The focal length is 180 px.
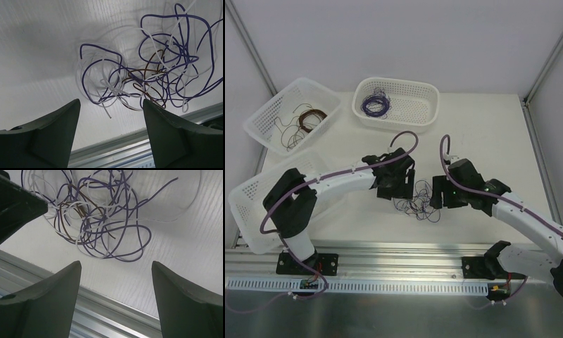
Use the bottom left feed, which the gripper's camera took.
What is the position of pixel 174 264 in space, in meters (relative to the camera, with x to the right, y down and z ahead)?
(0.080, 0.013, 0.219)

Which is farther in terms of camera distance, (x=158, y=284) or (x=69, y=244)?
(x=69, y=244)

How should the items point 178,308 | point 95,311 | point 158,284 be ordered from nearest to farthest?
point 178,308, point 158,284, point 95,311

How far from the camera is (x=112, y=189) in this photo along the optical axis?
0.21m

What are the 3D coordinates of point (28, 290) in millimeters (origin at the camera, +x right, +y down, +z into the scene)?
(-42, 18, 90)

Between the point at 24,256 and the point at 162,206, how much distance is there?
0.24 metres

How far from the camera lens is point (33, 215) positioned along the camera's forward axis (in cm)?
16.6

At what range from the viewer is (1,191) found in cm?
13.0

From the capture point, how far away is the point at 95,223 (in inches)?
9.20

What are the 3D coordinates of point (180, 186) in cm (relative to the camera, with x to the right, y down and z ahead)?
(7.6, -7.3, 18.5)

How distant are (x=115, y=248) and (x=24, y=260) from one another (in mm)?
172

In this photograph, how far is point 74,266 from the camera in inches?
5.20

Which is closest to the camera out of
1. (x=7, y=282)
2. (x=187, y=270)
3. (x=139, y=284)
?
(x=187, y=270)

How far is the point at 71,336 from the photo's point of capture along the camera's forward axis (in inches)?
13.06

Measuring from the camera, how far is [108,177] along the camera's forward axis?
20.6cm

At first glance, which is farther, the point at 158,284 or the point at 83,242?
the point at 83,242

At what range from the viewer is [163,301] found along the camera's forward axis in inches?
4.51

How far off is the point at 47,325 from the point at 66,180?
19.3 cm

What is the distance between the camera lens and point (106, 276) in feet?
0.85

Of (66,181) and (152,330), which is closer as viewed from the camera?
(66,181)

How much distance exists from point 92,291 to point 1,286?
197 millimetres
